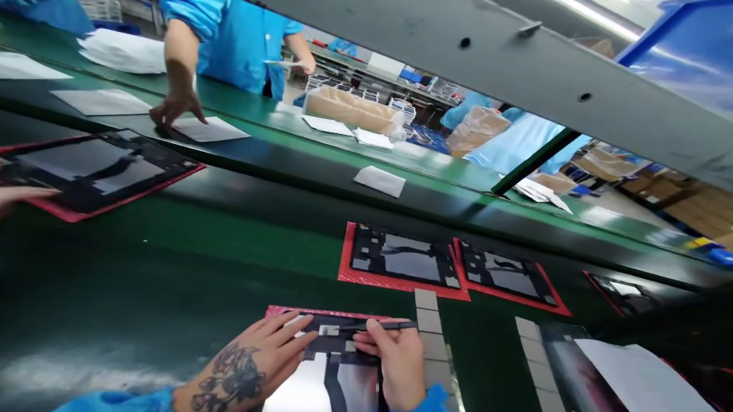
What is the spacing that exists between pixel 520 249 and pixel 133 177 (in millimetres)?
1053

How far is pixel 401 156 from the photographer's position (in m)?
1.114

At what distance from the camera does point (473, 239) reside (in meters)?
0.728

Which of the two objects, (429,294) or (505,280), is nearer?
(429,294)

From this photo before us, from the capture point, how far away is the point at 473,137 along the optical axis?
3.477 metres

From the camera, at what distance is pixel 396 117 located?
4.467ft

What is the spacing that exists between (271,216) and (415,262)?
339 mm

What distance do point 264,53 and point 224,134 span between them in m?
0.661

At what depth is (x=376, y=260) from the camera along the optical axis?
50.9 centimetres

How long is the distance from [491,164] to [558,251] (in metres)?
0.870

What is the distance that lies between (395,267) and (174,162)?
58.9 centimetres

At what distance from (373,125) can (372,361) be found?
1248 millimetres

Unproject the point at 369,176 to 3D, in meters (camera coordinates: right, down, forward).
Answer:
(0.011, -0.126, 0.801)

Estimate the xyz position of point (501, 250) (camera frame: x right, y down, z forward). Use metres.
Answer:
(0.412, 0.181, 0.729)

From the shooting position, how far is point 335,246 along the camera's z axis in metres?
0.506

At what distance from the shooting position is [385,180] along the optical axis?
82.5cm

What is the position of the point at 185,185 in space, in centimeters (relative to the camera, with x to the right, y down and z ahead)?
(-38.2, -5.6, 51.6)

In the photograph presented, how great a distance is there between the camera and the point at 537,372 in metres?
0.421

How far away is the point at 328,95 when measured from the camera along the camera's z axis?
1.477 meters
